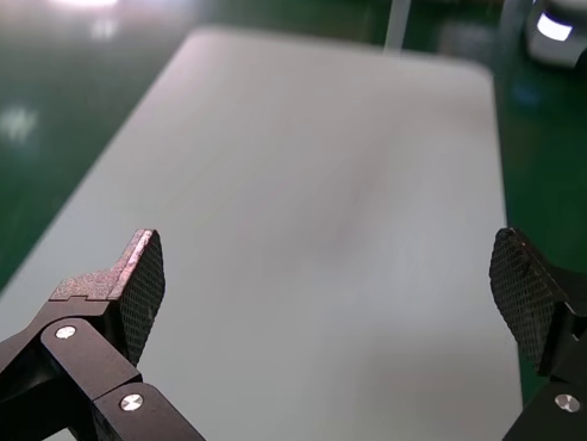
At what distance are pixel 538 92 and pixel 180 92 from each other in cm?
163.5

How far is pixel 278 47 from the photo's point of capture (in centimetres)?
88.1

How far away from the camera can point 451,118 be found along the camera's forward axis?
2.692 ft

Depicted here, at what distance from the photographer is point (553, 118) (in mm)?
1855

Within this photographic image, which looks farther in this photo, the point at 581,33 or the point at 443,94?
the point at 581,33

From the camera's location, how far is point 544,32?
2.044 m

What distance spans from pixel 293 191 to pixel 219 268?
0.504 feet

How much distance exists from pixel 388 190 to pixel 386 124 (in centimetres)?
13.8

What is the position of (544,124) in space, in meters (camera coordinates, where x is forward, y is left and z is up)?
(1.829, -0.885, 0.338)

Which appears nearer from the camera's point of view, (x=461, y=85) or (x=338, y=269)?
(x=338, y=269)

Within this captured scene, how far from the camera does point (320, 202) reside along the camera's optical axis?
67.2 centimetres

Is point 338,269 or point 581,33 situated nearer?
point 338,269

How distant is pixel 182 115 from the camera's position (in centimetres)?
74.6

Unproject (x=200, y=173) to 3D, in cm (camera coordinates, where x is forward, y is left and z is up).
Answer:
(68.0, 12.2, 6.2)

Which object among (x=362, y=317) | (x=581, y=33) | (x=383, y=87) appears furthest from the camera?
(x=581, y=33)

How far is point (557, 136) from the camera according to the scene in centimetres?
179.8

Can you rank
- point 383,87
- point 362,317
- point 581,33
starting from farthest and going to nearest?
point 581,33, point 383,87, point 362,317

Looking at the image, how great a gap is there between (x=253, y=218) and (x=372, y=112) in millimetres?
288

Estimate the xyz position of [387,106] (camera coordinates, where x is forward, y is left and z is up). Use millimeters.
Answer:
(819, -148, 180)

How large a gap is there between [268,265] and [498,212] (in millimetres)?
325

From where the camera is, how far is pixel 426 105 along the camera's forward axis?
32.80 inches

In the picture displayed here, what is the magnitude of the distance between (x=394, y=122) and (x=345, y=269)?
0.296 meters

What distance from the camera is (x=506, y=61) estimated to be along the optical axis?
207.3 centimetres
